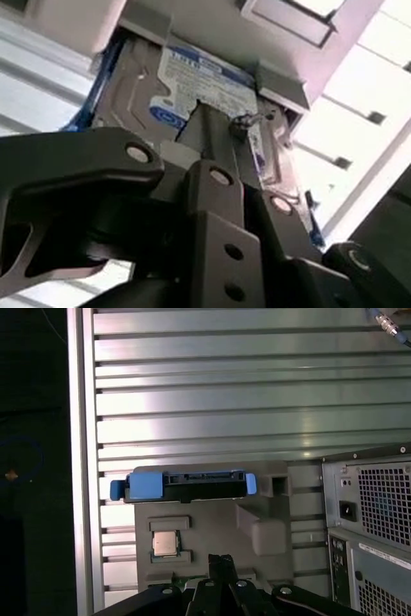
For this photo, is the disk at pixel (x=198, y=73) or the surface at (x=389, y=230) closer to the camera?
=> disk at pixel (x=198, y=73)
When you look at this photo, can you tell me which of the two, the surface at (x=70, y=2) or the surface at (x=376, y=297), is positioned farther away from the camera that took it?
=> surface at (x=70, y=2)
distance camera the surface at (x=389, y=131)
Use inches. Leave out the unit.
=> 14.9
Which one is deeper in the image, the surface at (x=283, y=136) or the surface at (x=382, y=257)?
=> surface at (x=382, y=257)
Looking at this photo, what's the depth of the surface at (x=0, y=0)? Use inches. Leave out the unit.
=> 11.6
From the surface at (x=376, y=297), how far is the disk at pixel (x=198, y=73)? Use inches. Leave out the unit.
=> 8.3
